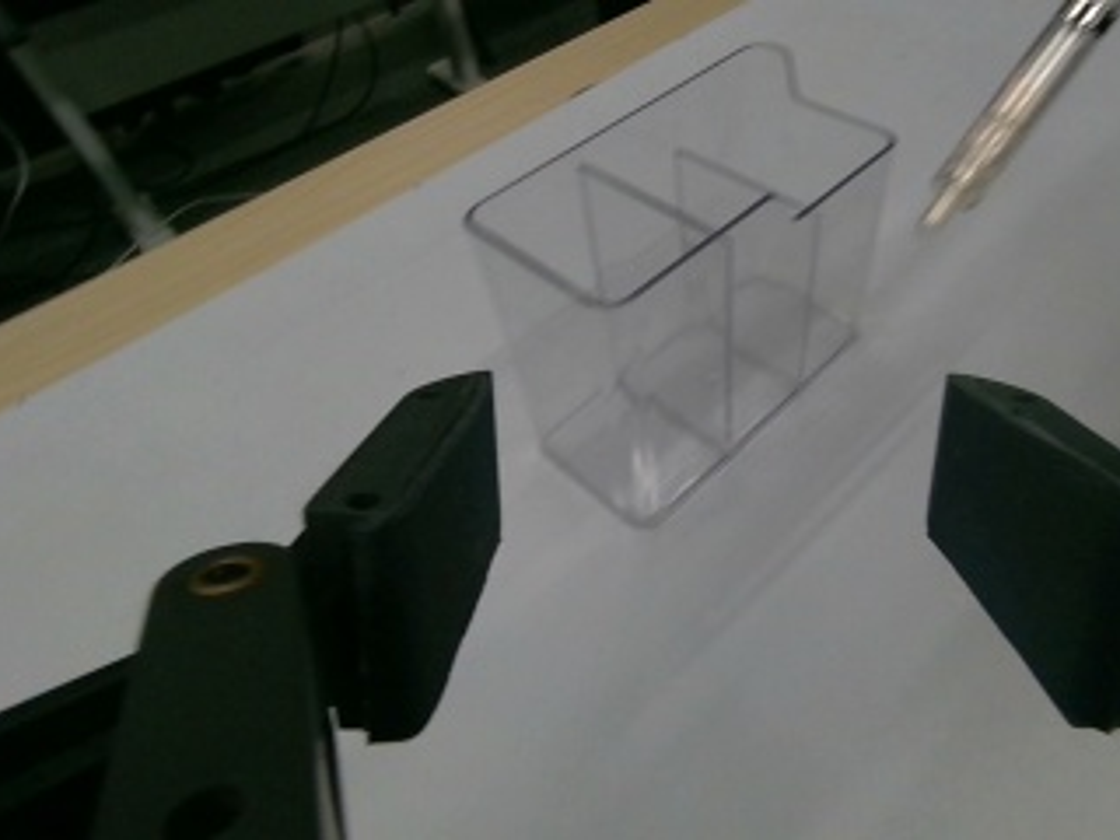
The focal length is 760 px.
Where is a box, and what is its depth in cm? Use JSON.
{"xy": [680, 330], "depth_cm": 20.5}
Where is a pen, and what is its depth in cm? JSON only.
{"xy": [1009, 106], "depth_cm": 16.2}
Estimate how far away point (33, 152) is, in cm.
159.2
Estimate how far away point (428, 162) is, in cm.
44.9
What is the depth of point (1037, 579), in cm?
8.6
